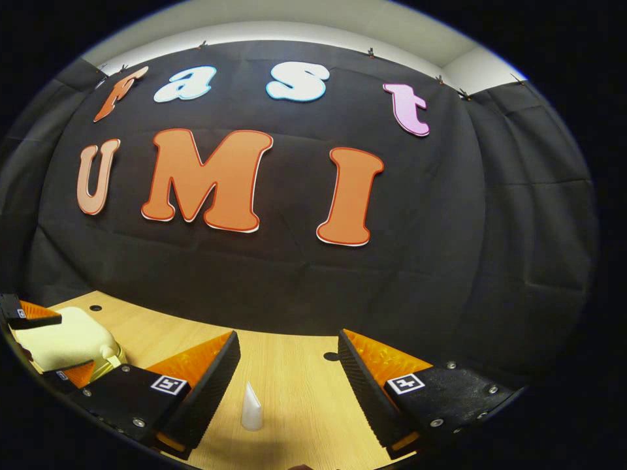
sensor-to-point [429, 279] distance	68 cm
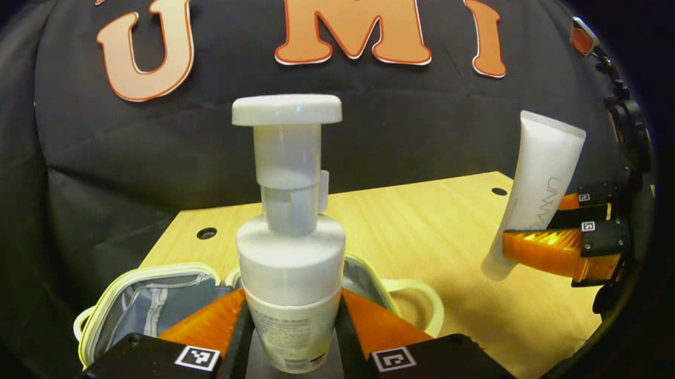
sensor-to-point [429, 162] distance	70 cm
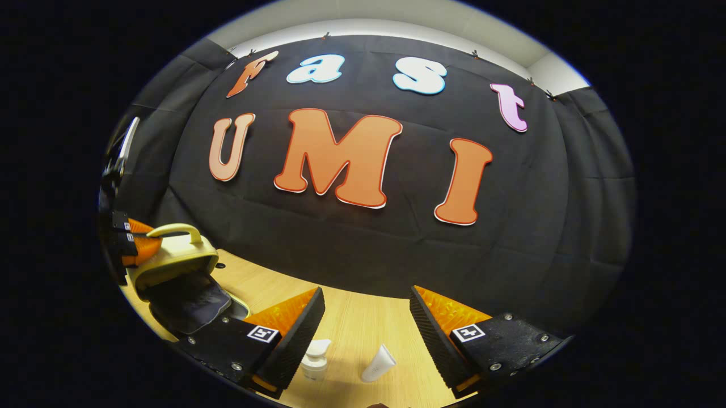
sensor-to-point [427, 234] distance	55 cm
